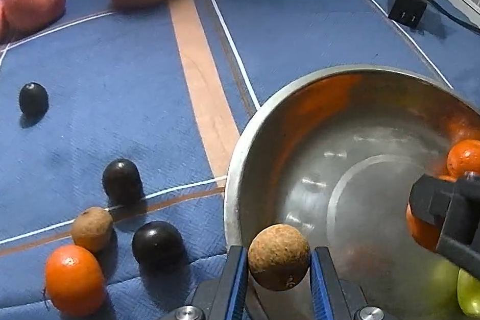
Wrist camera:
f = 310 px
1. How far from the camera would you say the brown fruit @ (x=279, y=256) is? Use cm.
~11.0 centimetres.
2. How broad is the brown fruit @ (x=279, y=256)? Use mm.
~23 millimetres.
